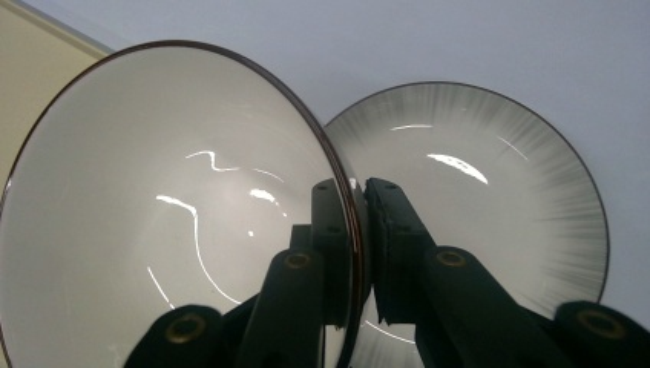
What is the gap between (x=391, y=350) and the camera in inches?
8.42

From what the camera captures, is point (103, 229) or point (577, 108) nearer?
point (103, 229)

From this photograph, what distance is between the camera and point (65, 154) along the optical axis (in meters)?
0.12

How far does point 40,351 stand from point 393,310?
0.12 meters

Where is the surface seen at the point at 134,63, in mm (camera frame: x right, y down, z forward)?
(-57, -36, 99)

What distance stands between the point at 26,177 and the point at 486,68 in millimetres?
254

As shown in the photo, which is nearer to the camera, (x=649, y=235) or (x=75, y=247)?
(x=75, y=247)

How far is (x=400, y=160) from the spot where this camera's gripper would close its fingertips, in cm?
11.7

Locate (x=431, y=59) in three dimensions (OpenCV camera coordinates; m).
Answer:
(0.075, -0.088, 0.234)

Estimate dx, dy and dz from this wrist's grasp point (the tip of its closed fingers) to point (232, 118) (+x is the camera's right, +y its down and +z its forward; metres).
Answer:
(-0.041, -0.029, 0.004)

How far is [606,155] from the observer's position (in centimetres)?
20.5

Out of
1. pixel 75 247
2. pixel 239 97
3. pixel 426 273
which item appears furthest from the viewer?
pixel 75 247

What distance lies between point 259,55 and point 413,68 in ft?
0.39

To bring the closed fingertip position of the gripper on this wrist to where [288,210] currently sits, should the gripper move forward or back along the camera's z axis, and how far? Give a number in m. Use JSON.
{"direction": "forward", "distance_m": 0.024}

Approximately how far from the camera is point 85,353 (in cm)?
12.2

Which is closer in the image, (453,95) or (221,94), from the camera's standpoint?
(221,94)

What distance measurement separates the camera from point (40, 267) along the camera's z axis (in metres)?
0.12

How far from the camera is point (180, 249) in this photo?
147mm

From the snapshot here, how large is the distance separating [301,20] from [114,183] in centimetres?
18.9

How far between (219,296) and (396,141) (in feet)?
0.46

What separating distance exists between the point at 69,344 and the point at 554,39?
307mm

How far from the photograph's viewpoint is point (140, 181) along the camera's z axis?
13.7 cm

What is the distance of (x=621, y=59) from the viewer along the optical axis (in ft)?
0.69

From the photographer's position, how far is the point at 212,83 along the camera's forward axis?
102mm

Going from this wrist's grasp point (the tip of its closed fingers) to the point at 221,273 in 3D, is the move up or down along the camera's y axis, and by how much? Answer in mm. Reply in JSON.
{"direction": "down", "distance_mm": 33}

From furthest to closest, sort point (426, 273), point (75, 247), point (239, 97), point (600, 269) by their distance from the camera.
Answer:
point (600, 269)
point (75, 247)
point (239, 97)
point (426, 273)

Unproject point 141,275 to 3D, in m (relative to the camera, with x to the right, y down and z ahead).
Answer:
(-0.079, 0.040, 0.144)
